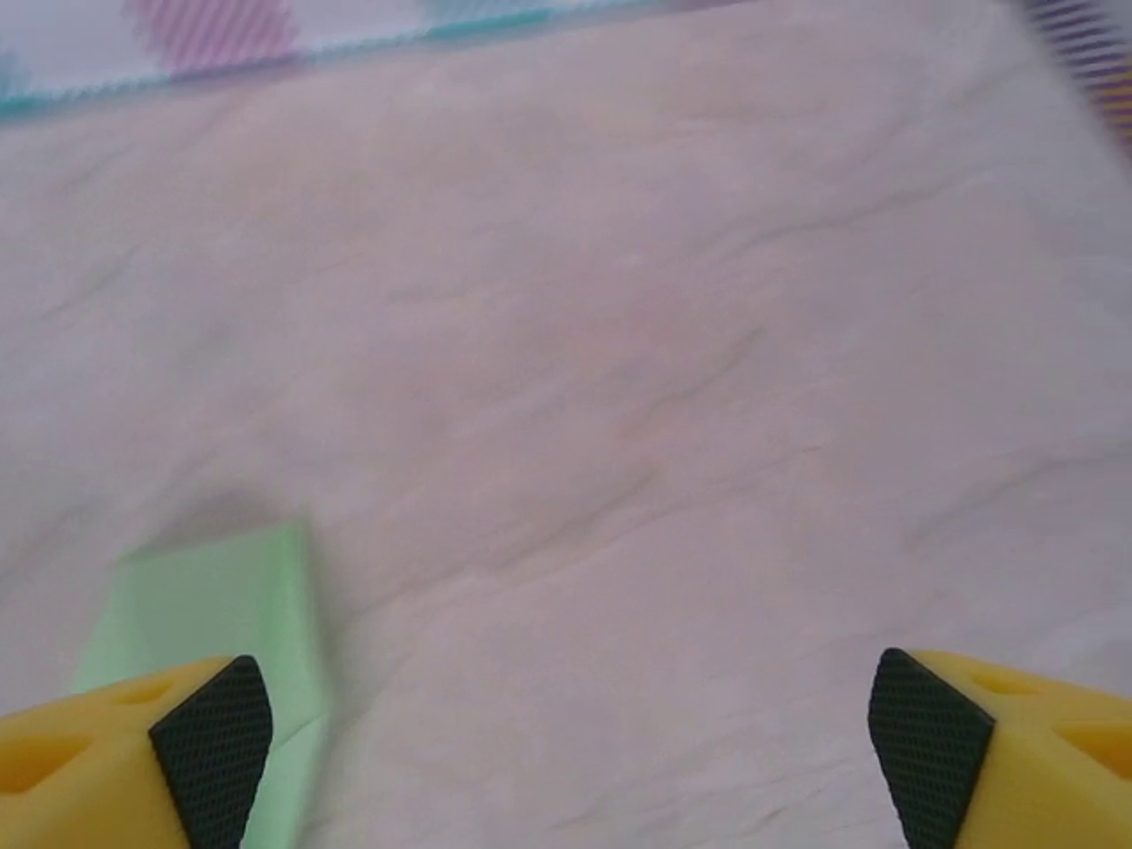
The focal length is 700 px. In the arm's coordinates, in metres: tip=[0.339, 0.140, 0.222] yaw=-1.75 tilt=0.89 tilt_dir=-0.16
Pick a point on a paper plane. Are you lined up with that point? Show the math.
Paper plane: at (204, 611)
Where the gripper would land if lowered straight down: (581, 728)
Offset right in the image ≈ -0.165 m
Offset up in the image ≈ 0.048 m
Image right, in the arm's axes = (cos(yaw), sin(yaw)) = (cos(-1.75), sin(-1.75)) = (-0.178, -0.984)
Image up, in the arm's axes = (-sin(yaw), cos(yaw)) = (0.984, -0.178)
Move = offset right × image right + offset up × image up = -0.165 × (-0.178, -0.984) + 0.048 × (0.984, -0.178) = (0.077, 0.154) m
Goal = tip + move = (0.339, 0.140) + (0.077, 0.154) = (0.416, 0.294) m
Length of the move = √(0.077² + 0.154²) = 0.172 m
Lined up (within 0.02 m)? 0.172 ≥ 0.02, so no
